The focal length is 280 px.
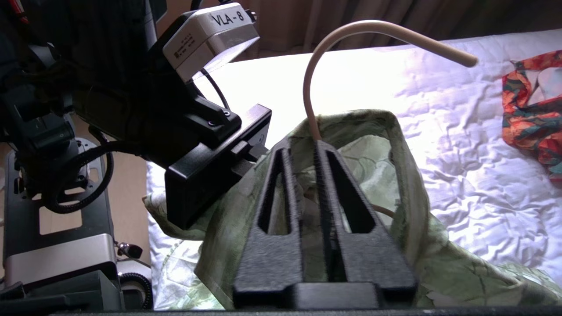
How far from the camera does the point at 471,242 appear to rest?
610 millimetres

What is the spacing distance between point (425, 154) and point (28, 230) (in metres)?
0.838

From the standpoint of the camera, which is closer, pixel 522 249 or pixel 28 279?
pixel 28 279

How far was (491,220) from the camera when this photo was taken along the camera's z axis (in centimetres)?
64.1

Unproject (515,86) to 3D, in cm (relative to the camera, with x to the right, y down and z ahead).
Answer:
(69.1, -21.5, 82.7)

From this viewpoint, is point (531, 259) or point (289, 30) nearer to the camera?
point (531, 259)

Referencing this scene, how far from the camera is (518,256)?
60.5 centimetres

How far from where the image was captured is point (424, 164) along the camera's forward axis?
2.277 feet

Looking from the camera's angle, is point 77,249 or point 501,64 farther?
point 501,64

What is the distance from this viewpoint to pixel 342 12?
143.0 centimetres

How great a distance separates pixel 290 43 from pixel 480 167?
115.3cm

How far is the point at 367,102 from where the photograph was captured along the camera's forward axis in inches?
30.27

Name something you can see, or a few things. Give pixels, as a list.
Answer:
- shirt [403,206]
- hanger [307,87]

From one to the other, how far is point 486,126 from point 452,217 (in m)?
0.324

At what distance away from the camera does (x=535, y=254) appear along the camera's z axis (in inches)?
24.14

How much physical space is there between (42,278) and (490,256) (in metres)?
0.844

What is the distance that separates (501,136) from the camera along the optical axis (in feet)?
2.521

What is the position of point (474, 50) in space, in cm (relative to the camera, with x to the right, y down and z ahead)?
(64.6, -36.5, 93.6)
